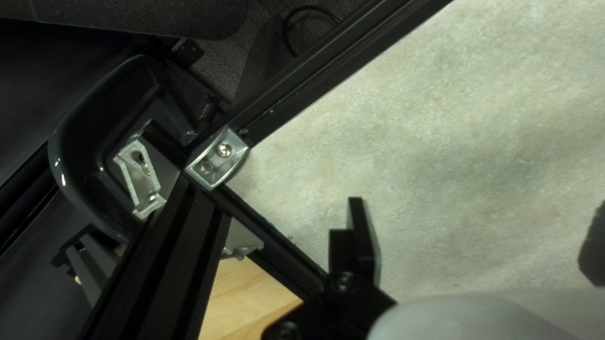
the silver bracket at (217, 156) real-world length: 3.4 cm
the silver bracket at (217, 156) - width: 2.3 cm
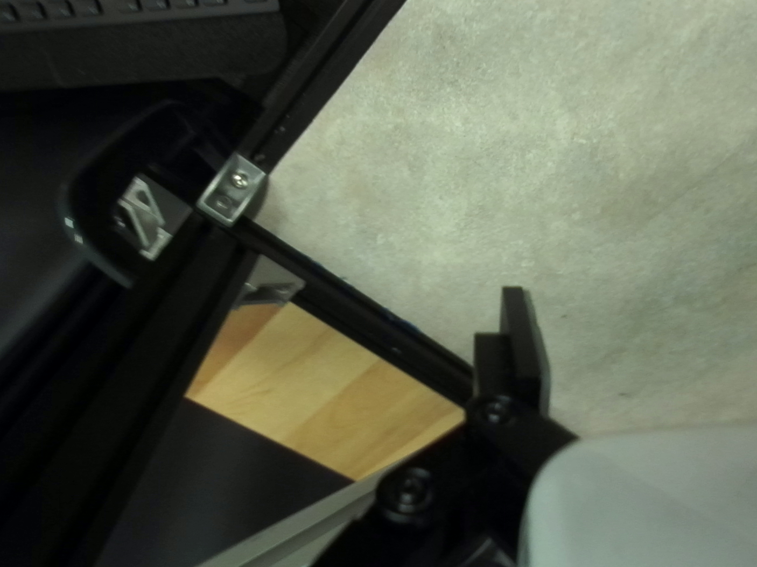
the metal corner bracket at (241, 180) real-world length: 3.5 cm
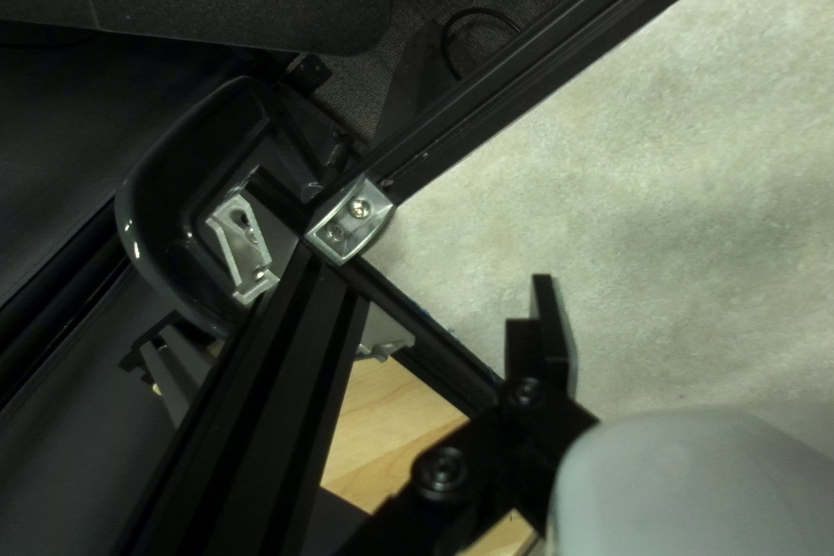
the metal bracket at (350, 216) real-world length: 3.5 cm
